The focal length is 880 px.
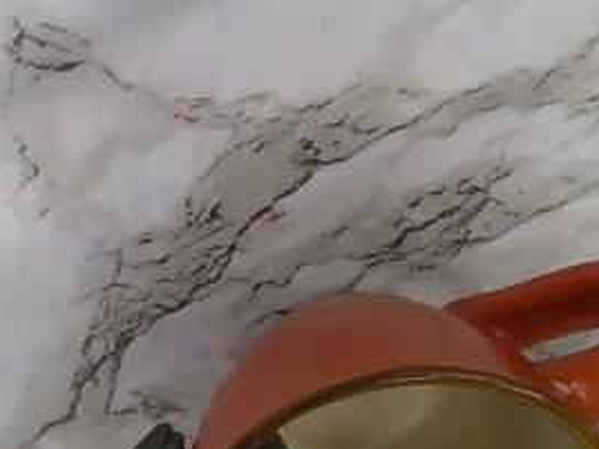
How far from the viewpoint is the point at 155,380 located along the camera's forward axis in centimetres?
16.8

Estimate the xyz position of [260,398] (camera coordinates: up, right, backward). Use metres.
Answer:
(-0.023, -0.005, -0.113)

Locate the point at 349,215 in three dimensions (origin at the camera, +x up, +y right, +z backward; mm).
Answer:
(1, 9, -164)

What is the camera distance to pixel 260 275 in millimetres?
165

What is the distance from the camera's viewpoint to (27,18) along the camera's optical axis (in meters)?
0.151

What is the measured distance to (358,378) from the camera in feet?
0.351

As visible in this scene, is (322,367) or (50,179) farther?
(50,179)

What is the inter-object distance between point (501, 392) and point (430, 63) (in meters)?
0.071

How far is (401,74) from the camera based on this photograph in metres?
0.160

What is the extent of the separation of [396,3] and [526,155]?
0.120 feet

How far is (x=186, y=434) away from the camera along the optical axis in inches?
6.73

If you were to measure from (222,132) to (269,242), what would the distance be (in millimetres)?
22

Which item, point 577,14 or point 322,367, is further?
point 577,14

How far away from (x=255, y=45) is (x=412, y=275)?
5.1 centimetres

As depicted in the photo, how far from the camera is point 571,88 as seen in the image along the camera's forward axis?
6.44 inches

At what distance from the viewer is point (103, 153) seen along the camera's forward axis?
0.515ft

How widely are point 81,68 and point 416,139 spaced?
2.39 inches

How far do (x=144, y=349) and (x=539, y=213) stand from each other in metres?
0.079

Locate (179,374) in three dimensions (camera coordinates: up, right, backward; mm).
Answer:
(-29, -23, -168)

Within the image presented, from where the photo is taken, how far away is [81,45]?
153 millimetres
